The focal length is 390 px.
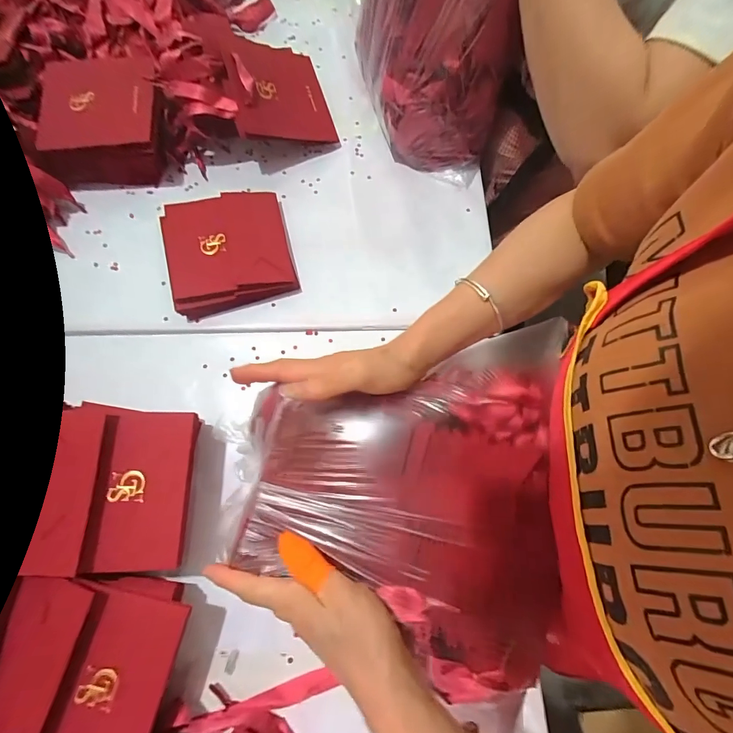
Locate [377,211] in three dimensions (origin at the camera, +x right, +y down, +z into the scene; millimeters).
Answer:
(14, -212, 533)

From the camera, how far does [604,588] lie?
15.7 cm

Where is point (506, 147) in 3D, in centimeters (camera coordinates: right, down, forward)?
(19.5, -30.5, 54.1)

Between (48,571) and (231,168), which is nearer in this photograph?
(48,571)

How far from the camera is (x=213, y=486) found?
1.378 feet

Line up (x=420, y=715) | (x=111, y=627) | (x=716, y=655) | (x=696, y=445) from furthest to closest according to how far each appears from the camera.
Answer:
(x=111, y=627) → (x=420, y=715) → (x=696, y=445) → (x=716, y=655)

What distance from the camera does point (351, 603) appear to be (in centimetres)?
23.9

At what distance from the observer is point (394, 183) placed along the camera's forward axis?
1.799ft

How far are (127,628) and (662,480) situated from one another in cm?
40.3

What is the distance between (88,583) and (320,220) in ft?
1.514

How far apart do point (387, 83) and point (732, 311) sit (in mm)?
471

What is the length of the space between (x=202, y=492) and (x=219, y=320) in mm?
200

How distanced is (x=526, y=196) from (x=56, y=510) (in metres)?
0.680

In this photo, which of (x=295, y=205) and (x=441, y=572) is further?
(x=295, y=205)

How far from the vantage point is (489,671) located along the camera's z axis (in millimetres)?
248

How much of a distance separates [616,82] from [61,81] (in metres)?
0.638

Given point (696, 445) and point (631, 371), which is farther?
point (631, 371)

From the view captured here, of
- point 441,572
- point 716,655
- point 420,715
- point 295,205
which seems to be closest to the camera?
point 716,655

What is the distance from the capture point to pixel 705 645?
12.0 centimetres

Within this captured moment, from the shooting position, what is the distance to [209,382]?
45.5cm

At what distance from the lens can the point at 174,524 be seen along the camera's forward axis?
36.1cm

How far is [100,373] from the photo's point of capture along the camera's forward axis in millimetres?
454

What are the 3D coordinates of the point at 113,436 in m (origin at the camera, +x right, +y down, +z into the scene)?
(-0.239, 0.066, 0.367)
